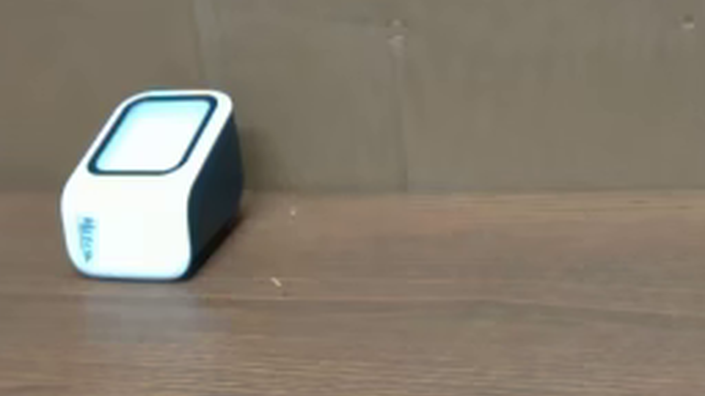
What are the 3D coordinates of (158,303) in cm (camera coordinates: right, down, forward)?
(-11.7, 6.5, 54.8)

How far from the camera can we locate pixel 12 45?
2.381ft

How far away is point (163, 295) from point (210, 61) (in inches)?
7.82

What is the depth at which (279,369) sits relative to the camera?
463mm

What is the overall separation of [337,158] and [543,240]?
18.3cm

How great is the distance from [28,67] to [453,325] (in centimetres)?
43.5

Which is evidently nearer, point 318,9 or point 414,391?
point 414,391

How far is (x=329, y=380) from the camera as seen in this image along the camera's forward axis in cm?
45.0

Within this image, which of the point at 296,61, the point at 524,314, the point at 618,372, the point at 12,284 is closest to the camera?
the point at 618,372

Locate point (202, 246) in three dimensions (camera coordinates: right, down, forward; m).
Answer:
(-0.096, 0.031, 0.582)

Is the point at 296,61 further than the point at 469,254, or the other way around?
the point at 296,61

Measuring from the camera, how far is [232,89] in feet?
2.222

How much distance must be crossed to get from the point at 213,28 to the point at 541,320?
0.334m

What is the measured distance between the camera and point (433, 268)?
54.4cm

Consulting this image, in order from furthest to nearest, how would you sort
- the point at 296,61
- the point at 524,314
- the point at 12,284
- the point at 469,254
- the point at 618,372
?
1. the point at 296,61
2. the point at 12,284
3. the point at 469,254
4. the point at 524,314
5. the point at 618,372

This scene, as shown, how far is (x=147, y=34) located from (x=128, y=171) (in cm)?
14.9

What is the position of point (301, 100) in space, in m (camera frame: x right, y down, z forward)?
(-0.036, -0.072, 0.662)

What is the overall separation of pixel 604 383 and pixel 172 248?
0.918 feet

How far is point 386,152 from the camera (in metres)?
0.660

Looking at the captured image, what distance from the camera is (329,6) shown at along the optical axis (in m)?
0.627

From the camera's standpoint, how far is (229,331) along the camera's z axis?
19.91 inches

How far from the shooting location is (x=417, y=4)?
0.606 metres

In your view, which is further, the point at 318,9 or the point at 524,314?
the point at 318,9
